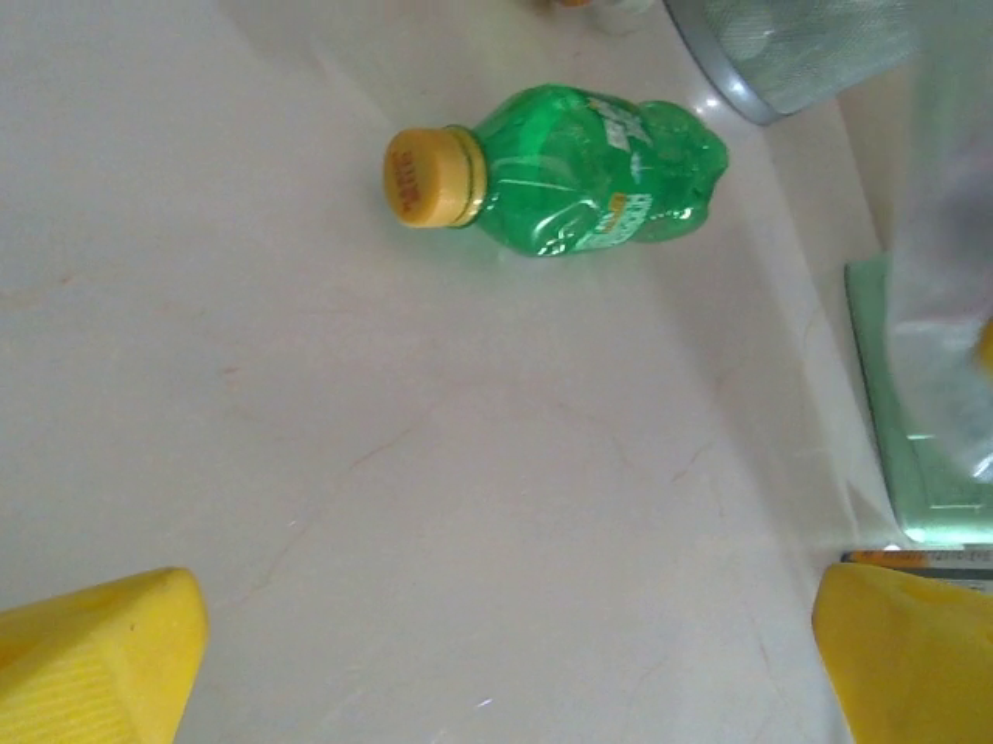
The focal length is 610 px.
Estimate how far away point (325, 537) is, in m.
0.172
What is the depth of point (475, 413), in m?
0.219
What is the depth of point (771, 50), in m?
0.406
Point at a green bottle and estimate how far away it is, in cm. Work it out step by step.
Location: (567, 171)
Endpoints: (555, 86), (555, 254)
Size in the image = 254 - 86 = 168 px
Physical size: about 5.6 cm
Distance = focal length * physical size / size in the image = 610 * 5.6 / 168 = 20.3 cm
